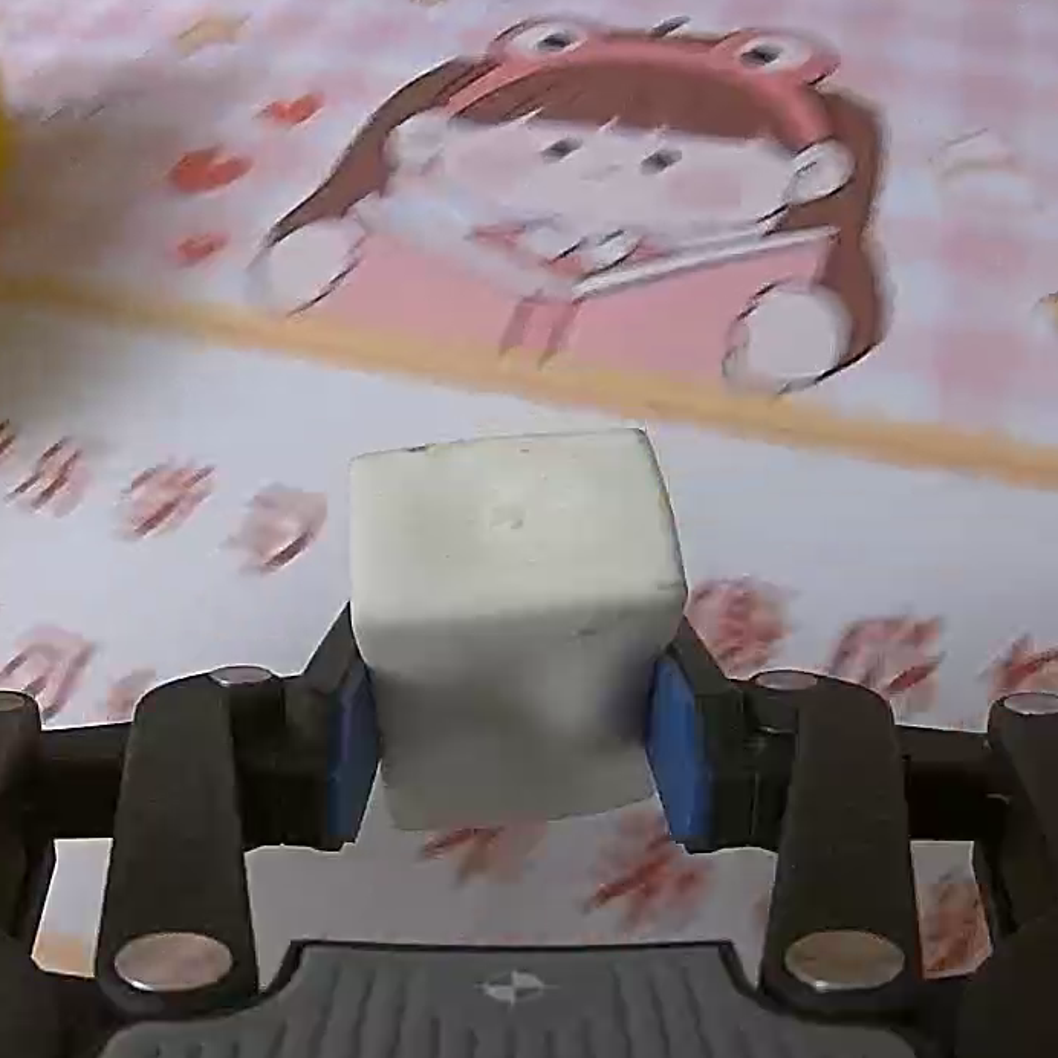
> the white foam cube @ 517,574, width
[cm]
~3.4 centimetres
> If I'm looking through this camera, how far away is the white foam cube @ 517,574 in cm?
~11.7 centimetres
